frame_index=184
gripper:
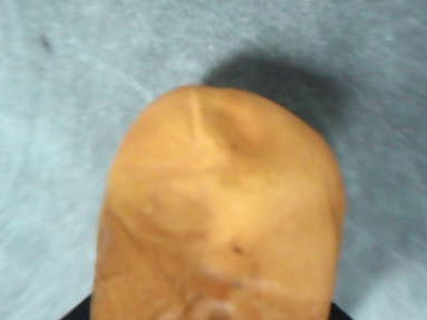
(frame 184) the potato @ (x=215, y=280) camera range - 0.092 m
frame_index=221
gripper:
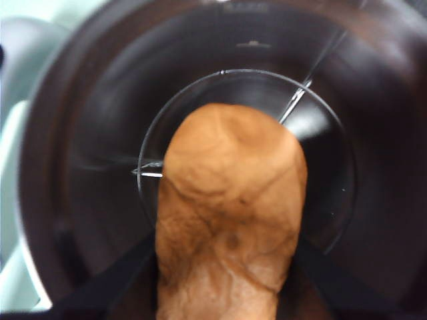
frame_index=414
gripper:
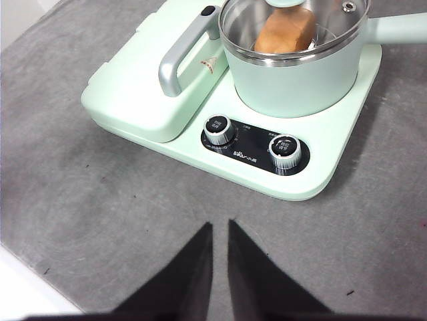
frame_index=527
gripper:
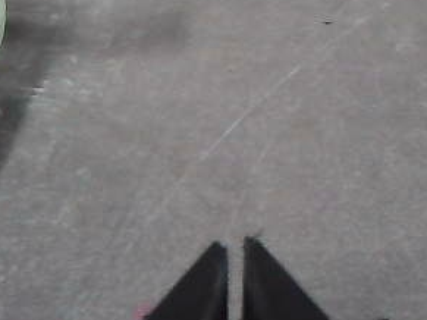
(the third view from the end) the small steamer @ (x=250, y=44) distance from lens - 0.150 m
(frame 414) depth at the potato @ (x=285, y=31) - 0.312 m
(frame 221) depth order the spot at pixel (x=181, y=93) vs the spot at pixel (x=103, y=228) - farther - The spot at pixel (x=181, y=93)
